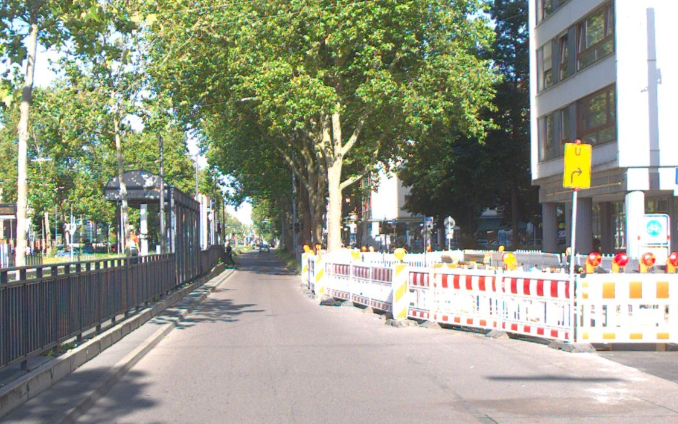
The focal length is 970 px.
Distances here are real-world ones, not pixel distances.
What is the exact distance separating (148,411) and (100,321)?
472 centimetres

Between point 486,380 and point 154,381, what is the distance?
3.76m

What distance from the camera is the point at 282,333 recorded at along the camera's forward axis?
16.6m

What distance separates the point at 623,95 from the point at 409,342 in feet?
63.2

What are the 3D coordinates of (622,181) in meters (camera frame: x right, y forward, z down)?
(9.25, 32.57, -0.95)

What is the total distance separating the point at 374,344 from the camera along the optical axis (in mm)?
14957

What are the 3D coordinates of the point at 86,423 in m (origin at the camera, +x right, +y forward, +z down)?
(-2.15, 8.13, 1.71)

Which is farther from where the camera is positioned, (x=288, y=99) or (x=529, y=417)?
(x=288, y=99)

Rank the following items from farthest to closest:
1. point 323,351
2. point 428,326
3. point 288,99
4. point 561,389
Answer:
point 288,99 → point 428,326 → point 323,351 → point 561,389

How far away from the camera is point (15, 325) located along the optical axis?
8.73m

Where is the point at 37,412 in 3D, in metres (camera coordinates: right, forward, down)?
(-2.52, 7.99, 1.60)

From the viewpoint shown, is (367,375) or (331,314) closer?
(367,375)

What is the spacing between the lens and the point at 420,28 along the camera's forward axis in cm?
3978

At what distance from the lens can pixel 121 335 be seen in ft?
46.5

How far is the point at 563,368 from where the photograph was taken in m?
12.3

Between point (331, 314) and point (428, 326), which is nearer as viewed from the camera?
point (428, 326)

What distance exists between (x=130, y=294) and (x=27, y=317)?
7225mm

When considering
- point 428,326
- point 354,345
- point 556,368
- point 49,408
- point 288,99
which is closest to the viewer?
point 49,408

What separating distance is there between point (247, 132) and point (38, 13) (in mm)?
49152

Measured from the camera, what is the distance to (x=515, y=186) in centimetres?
6385

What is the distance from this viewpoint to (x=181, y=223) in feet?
88.3

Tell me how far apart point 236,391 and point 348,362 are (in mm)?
2952

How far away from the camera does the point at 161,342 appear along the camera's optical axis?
14955 mm
